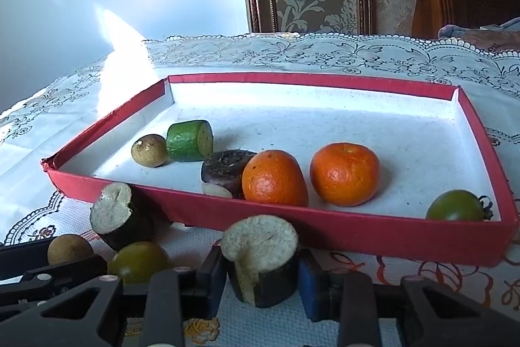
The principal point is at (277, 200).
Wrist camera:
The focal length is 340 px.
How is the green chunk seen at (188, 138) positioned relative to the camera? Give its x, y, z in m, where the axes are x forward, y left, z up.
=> (0.253, 0.055, 0.027)
